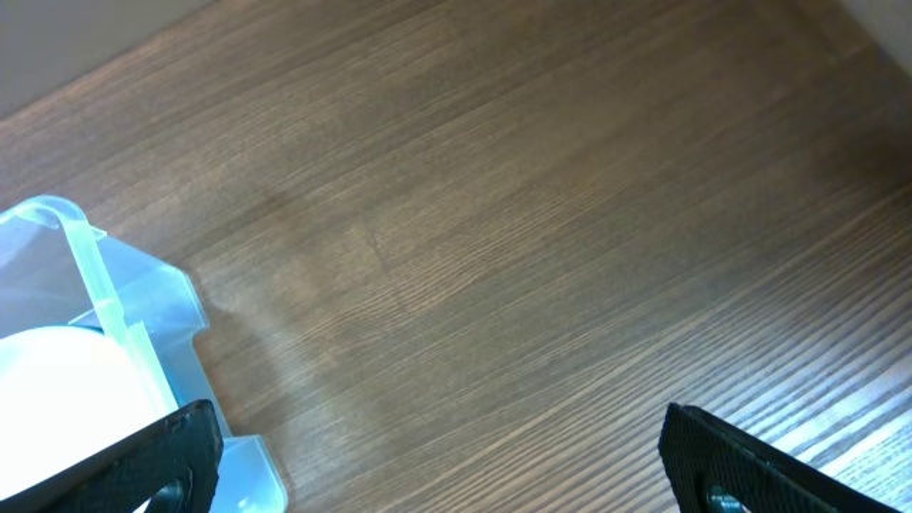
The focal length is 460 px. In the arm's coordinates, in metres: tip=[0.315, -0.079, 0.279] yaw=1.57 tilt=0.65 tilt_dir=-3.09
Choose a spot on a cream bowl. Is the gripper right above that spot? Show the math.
Cream bowl: pixel (57, 385)
Going straight down, the gripper lands at: (466, 375)
Gap right in the image ≈ -0.290 m
Gap up in the image ≈ -0.009 m
Image right, in the arm's axes = (cos(yaw), sin(yaw)) = (cos(1.57), sin(1.57)) = (0.001, 1.000)
Image up, in the arm's axes = (-sin(yaw), cos(yaw)) = (-1.000, 0.001)
Move = gap right · image right + gap up · image up = -0.290 · (0.001, 1.000) + (-0.009) · (-1.000, 0.001) = (0.009, -0.290) m
Target = tip + move = (0.315, -0.079) + (0.009, -0.290) = (0.324, -0.369) m
Distance to move = √(0.009² + (-0.290)²) = 0.290 m
Lined up (within 0.02 m)? 0.290 ≥ 0.02, so no
